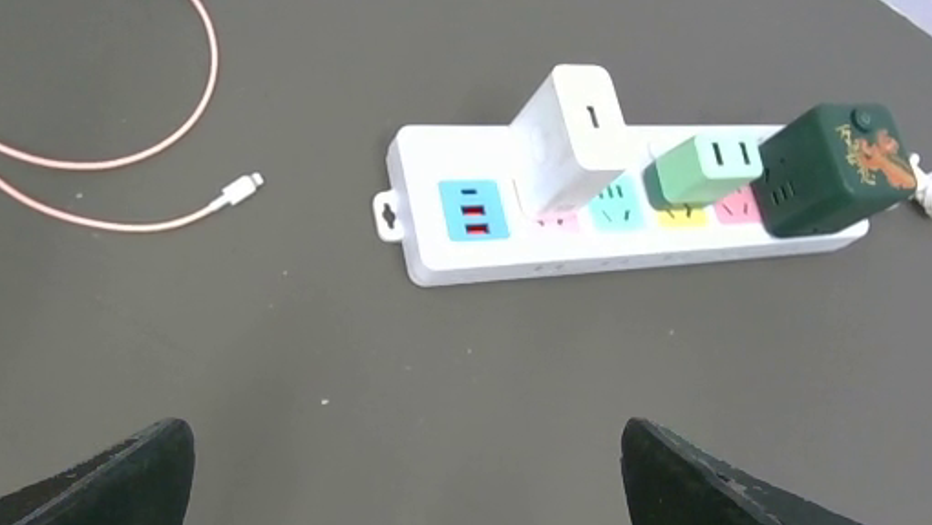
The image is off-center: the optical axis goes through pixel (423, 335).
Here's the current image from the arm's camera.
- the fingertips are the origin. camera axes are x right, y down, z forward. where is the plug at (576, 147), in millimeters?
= [72, -105, 172]
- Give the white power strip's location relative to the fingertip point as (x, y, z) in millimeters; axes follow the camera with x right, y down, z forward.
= [11, -107, 212]
